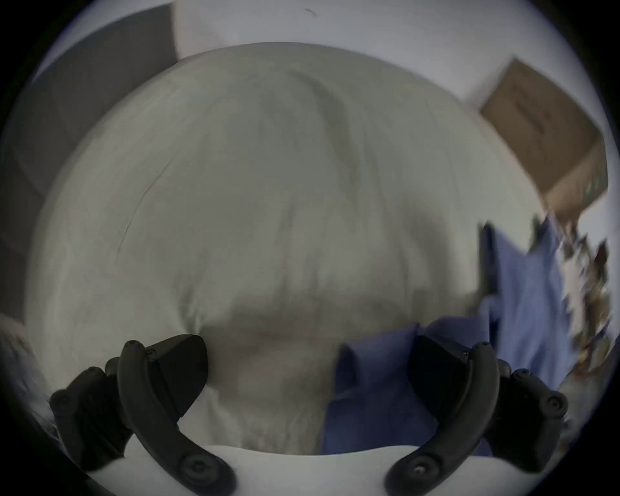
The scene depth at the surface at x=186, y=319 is 7.5 cm.
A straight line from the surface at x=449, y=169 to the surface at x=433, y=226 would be 9.2 cm long.
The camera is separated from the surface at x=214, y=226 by 8.9 cm.
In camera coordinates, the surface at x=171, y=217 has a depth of 8.8 cm.
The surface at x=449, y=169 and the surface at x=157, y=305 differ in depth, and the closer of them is the surface at x=157, y=305.
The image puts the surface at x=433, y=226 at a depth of 10.6 cm.
